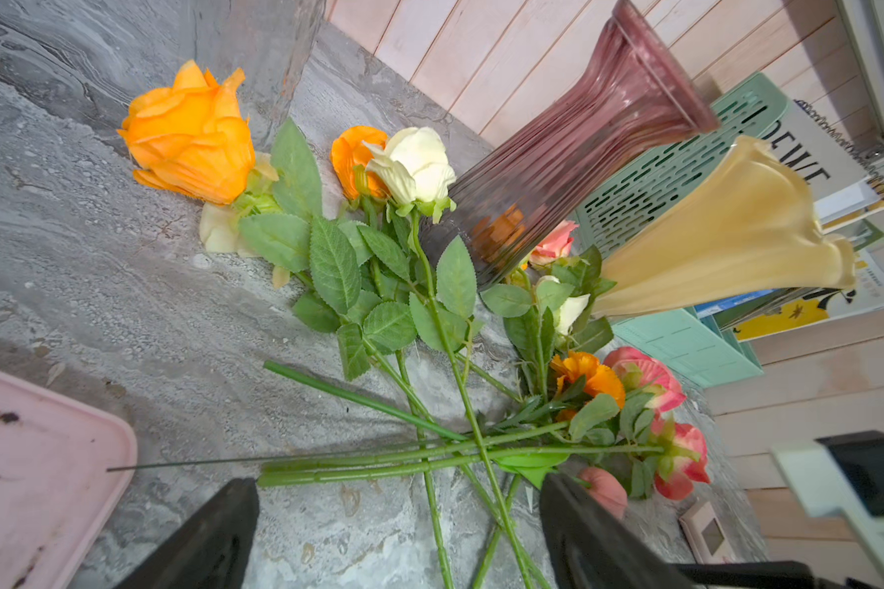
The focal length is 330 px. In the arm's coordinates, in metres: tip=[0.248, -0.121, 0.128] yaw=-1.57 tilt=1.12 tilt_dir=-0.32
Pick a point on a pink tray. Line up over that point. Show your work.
Pink tray: pixel (24, 492)
Spot straight below the gripper: (280, 502)
Offset right in the picture ~ -0.098 m
Offset up in the picture ~ 0.000 m
Picture right, in the arm's axes = (cos(yaw), sin(yaw)) = (cos(-1.57), sin(-1.57)) = (0.001, -1.000)
Picture up, in the arm's axes = (-sin(yaw), cos(yaw)) = (1.000, 0.001)
Move = offset right * picture right + offset up * picture up = -0.098 * (0.001, -1.000) + 0.000 * (1.000, 0.001) = (0.000, 0.098) m
New position = tip + move = (0.248, -0.121) + (0.000, 0.098) = (0.248, -0.023) m
Length of the move = sqrt(0.000**2 + 0.098**2) = 0.098 m
Lined up already (within 0.02 m)? 0.098 >= 0.02, so no
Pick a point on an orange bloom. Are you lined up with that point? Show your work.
Orange bloom: pixel (186, 134)
Spot straight below the gripper: (280, 502)
Offset right in the picture ~ -0.090 m
Offset up in the picture ~ 0.134 m
Picture right, in the arm's axes = (cos(yaw), sin(yaw)) = (cos(-1.57), sin(-1.57)) = (0.001, -1.000)
Picture up, in the arm's axes = (-sin(yaw), cos(yaw)) = (1.000, 0.001)
Move = offset right * picture right + offset up * picture up = -0.090 * (0.001, -1.000) + 0.134 * (1.000, 0.001) = (0.134, 0.090) m
New position = tip + move = (0.248, -0.121) + (0.134, 0.090) = (0.382, -0.031) m
Length of the move = sqrt(0.134**2 + 0.090**2) = 0.161 m
Lined up (within 0.02 m)? 0.161 >= 0.02, so no
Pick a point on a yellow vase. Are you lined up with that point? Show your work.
Yellow vase: pixel (740, 240)
Spot straight below the gripper: (280, 502)
Offset right in the picture ~ 0.296 m
Offset up in the picture ~ 0.177 m
Picture right, in the arm's axes = (cos(yaw), sin(yaw)) = (cos(-1.57), sin(-1.57)) = (0.001, -1.000)
Picture up, in the arm's axes = (-sin(yaw), cos(yaw)) = (1.000, 0.001)
Move = offset right * picture right + offset up * picture up = 0.296 * (0.001, -1.000) + 0.177 * (1.000, 0.001) = (0.177, -0.296) m
New position = tip + move = (0.248, -0.121) + (0.177, -0.296) = (0.425, -0.417) m
Length of the move = sqrt(0.177**2 + (-0.296)**2) = 0.345 m
Lined up (within 0.02 m)? 0.345 >= 0.02, so no
